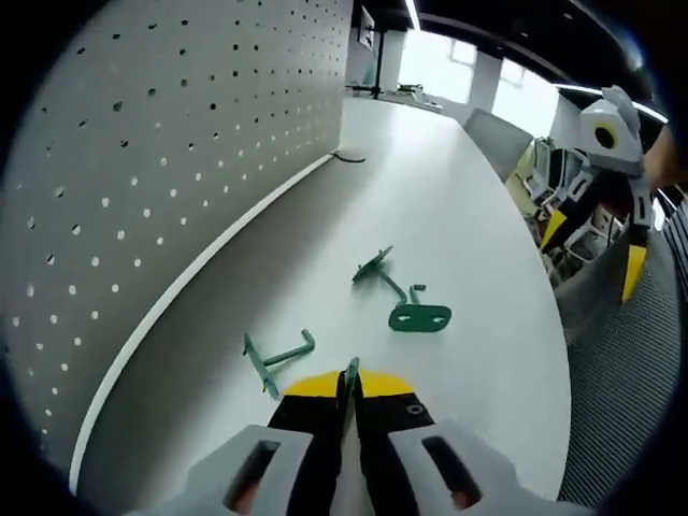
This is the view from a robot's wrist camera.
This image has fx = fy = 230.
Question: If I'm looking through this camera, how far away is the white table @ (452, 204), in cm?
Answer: Around 29.0 cm

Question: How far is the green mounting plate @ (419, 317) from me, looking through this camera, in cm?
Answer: Around 14.6 cm

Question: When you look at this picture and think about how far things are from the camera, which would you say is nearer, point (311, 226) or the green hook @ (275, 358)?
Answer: The green hook @ (275, 358)

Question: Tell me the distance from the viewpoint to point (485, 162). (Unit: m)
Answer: Around 0.513 m

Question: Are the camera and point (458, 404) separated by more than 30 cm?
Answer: No

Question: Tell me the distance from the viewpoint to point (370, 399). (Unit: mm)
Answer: Around 76 mm

